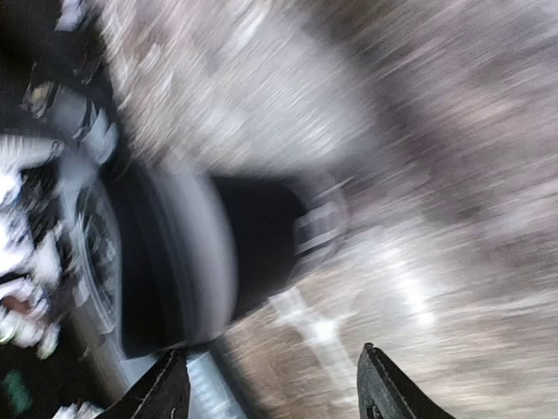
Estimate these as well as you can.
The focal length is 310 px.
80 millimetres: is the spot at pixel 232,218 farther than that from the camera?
Yes.
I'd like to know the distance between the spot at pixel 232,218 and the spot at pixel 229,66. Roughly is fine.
~140 millimetres.
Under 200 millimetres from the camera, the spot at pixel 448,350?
Yes.
